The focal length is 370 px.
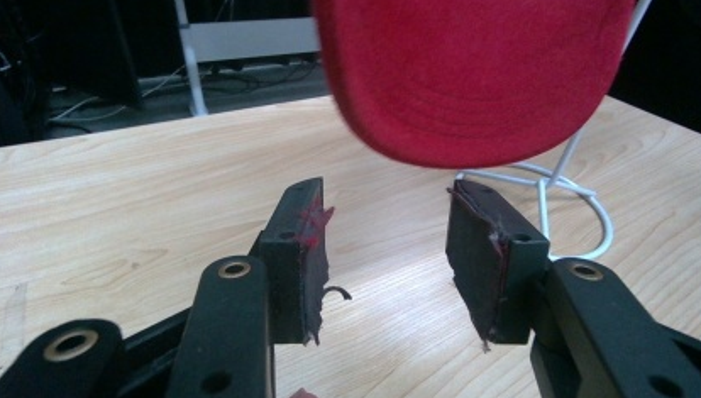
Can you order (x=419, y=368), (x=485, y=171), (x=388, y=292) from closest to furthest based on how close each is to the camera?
(x=419, y=368)
(x=388, y=292)
(x=485, y=171)

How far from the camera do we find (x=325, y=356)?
20.6 centimetres

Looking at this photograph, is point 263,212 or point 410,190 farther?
point 410,190

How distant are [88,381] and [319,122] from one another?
1.279 feet

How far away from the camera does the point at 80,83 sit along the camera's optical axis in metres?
1.520

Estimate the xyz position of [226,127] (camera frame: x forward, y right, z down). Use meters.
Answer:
(0.398, -0.134, -0.077)

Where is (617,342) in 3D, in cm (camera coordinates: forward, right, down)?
(5.2, 3.9, 2.1)

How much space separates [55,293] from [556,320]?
271 mm

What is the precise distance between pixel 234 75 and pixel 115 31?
32.15 inches

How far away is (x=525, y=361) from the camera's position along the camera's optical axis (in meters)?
0.211

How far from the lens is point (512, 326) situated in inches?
3.07

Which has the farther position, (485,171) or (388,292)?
(485,171)

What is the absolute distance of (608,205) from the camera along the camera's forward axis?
0.338 metres

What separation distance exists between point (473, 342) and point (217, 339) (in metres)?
0.199

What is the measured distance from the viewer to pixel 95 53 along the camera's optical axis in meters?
1.359

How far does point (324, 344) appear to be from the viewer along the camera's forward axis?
0.211 m

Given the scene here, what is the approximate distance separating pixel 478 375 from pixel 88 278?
0.245 m

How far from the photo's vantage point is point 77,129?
148.1cm

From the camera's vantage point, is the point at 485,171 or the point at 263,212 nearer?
the point at 263,212

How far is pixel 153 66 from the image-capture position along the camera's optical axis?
181.8 cm

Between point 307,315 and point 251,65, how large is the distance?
7.283ft

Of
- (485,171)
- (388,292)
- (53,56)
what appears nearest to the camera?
(388,292)

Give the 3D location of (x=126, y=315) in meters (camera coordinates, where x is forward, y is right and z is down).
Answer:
(0.216, -0.132, 0.069)
